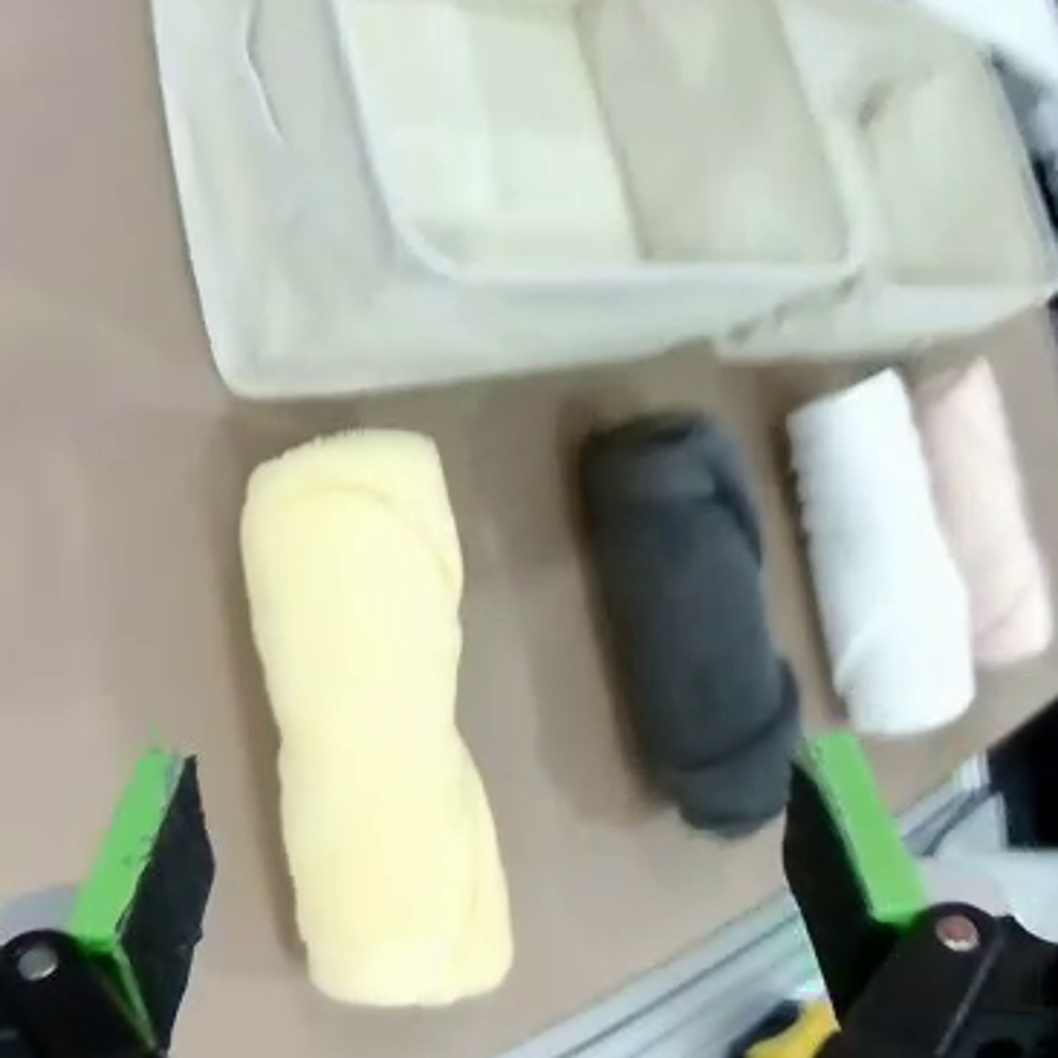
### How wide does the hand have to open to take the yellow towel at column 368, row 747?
2.5 inches

